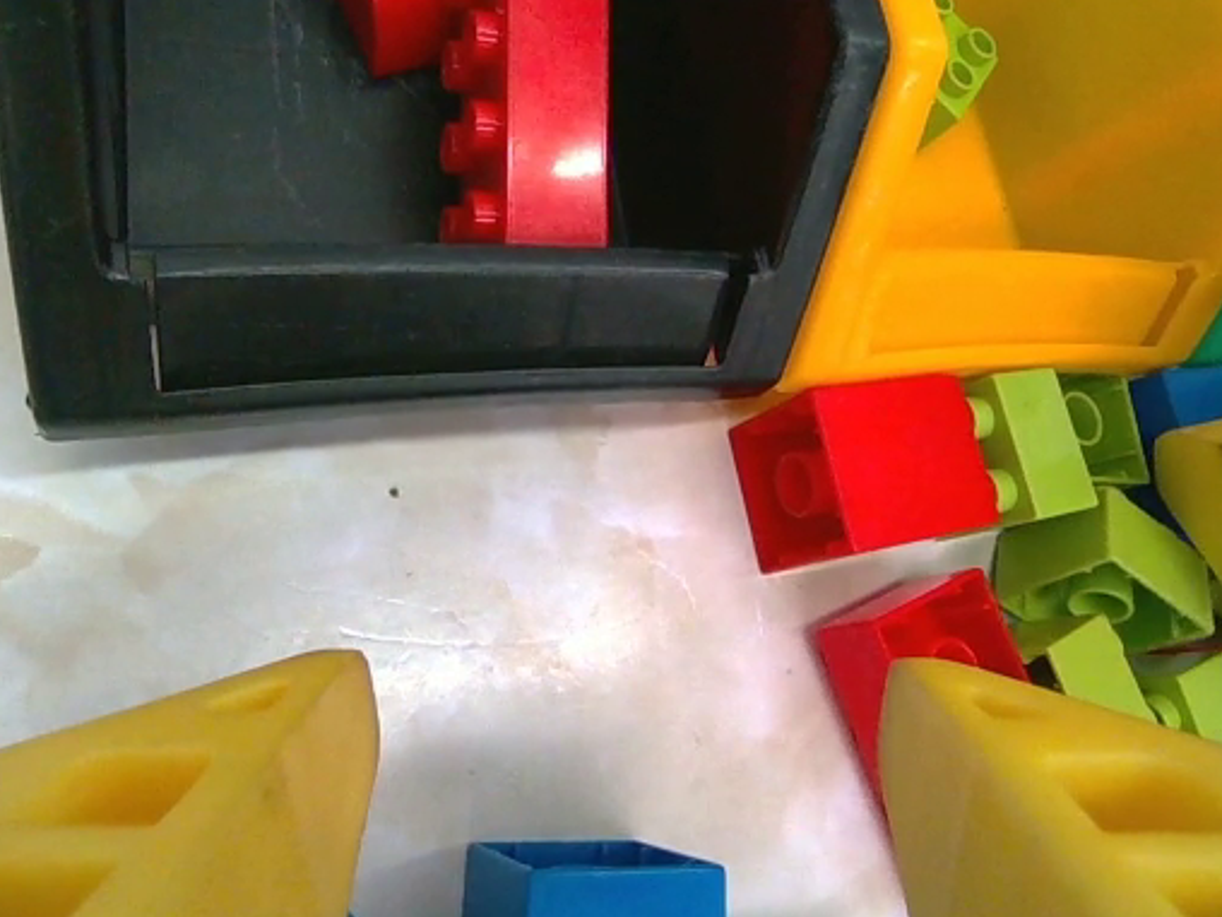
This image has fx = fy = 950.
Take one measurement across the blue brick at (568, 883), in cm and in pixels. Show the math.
Actual size ≈ 4.2 cm
Opposite edges: (465, 883), (725, 883)
Size in the image = 725 - 465 = 260 px
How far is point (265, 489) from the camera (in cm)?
16.3
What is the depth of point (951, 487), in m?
0.186
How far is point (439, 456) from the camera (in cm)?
17.8
